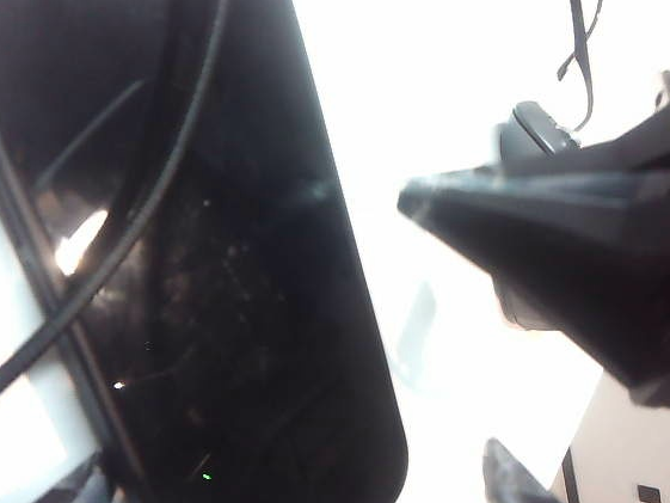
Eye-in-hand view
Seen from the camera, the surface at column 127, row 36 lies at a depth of 11 centimetres.
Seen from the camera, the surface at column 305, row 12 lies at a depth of 15 centimetres.
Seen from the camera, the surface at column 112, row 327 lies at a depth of 10 centimetres.
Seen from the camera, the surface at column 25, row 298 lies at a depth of 9 centimetres.
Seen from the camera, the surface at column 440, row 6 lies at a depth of 21 centimetres.
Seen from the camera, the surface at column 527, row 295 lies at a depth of 15 centimetres.
